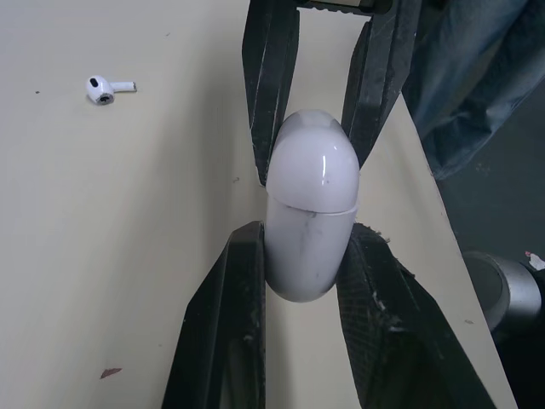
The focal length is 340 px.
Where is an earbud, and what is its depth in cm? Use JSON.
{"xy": [100, 89], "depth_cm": 21.1}
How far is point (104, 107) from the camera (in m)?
0.21
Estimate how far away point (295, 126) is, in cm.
7.6
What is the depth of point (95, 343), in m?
0.13
